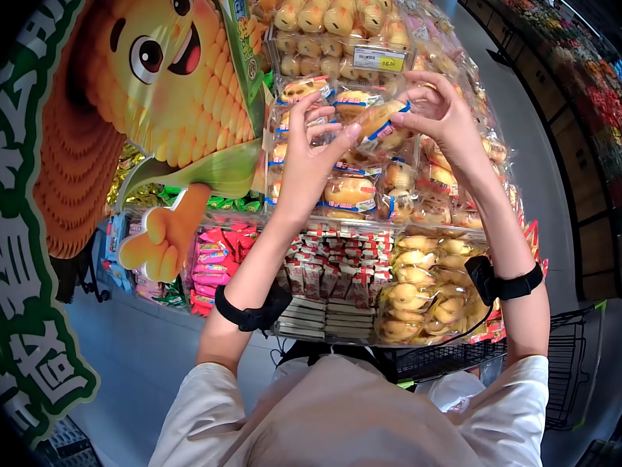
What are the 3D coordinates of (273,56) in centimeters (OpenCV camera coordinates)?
(-6.7, -29.4, 31.6)

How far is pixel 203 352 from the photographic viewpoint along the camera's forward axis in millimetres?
255

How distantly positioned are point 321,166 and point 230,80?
0.141 metres

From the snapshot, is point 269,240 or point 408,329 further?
point 408,329

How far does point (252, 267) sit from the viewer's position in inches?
9.88

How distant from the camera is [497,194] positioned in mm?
173

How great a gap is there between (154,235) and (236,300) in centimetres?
14.1

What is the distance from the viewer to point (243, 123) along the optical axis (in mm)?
269

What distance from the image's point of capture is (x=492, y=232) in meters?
0.196

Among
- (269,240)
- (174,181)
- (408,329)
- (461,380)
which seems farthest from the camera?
(461,380)

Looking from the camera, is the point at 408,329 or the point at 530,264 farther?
the point at 408,329

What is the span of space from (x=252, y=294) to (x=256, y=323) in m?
0.046

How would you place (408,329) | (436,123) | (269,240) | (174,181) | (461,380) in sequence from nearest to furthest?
(174,181)
(436,123)
(269,240)
(408,329)
(461,380)

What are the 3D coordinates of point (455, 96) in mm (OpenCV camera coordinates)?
(140, -137, 175)

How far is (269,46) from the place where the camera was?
11.69 inches

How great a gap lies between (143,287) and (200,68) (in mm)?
654

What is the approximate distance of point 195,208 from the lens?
0.648 feet

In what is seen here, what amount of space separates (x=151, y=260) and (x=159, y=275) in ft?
0.056

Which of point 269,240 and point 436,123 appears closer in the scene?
point 436,123

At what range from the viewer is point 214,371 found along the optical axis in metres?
0.232

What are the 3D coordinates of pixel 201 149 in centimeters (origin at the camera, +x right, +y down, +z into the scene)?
(-10.0, -7.5, 19.1)

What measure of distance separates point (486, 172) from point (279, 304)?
0.295 m

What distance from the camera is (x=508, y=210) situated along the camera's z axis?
172mm
